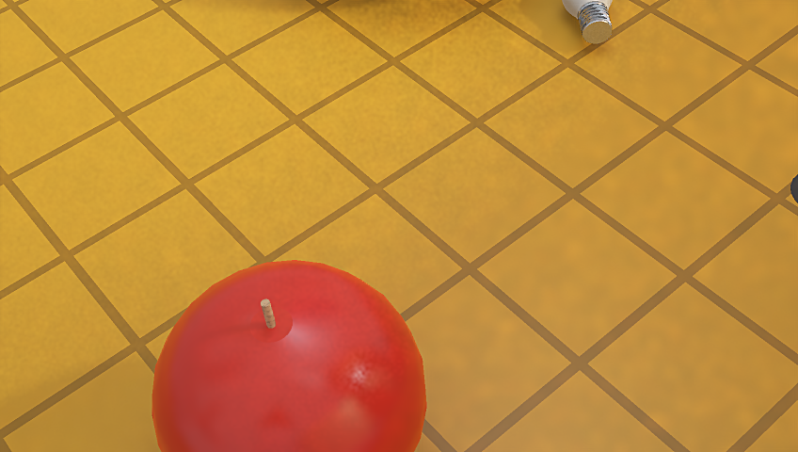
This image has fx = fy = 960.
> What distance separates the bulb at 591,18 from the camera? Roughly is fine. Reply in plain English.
The camera is separated from the bulb at 591,18 by 433 millimeters.
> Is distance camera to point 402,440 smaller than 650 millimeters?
yes
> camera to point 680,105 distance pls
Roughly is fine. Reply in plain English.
In this image, the depth of point 680,105 is roughly 419 millimeters.
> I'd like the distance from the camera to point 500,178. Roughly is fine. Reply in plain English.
The depth at point 500,178 is 398 millimeters.
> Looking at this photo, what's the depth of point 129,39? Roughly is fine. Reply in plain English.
From the lens, point 129,39 is about 472 millimeters away.
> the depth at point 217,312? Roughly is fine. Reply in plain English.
Point 217,312 appears at a camera distance of 272 millimeters.
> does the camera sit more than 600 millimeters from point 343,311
no
